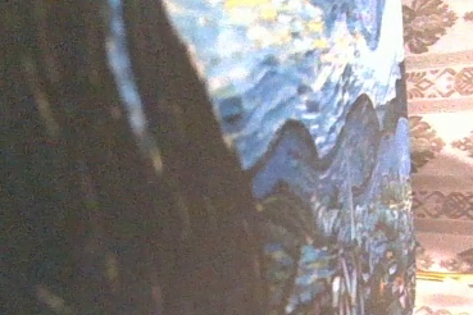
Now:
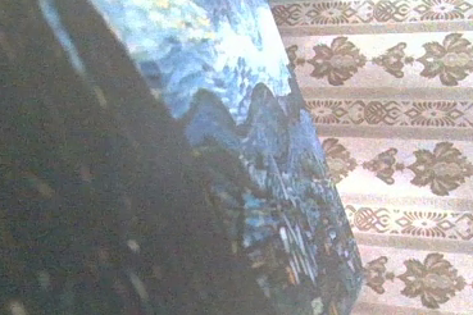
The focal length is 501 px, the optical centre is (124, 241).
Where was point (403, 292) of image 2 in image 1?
out of view
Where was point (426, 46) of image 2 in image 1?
out of view
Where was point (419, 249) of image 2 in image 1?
out of view
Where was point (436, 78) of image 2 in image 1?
out of view
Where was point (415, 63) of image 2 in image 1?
out of view
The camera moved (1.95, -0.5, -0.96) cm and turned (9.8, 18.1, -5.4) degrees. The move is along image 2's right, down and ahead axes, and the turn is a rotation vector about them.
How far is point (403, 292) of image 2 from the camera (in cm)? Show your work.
In image 1: out of view, so can't triangulate
Estimated depth ≈ 62.4 cm
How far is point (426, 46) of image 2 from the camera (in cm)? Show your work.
In image 1: out of view, so can't triangulate
Estimated depth ≈ 64.2 cm
